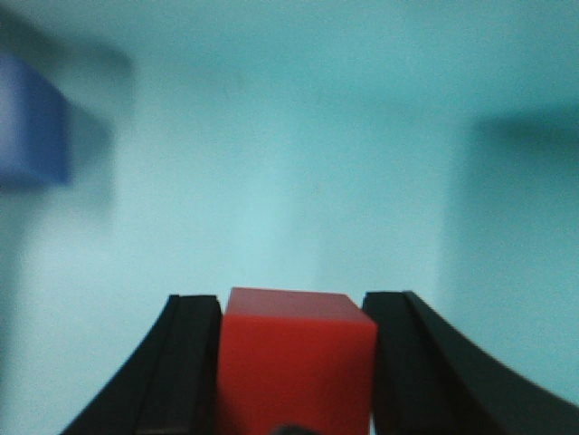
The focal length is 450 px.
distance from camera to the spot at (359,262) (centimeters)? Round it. 19 cm
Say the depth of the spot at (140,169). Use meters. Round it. 0.18 m
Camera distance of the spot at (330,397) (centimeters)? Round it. 9 cm
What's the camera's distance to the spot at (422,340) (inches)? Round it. 4 in
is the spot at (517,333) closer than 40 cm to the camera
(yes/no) yes
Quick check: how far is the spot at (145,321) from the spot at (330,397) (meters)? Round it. 0.12 m
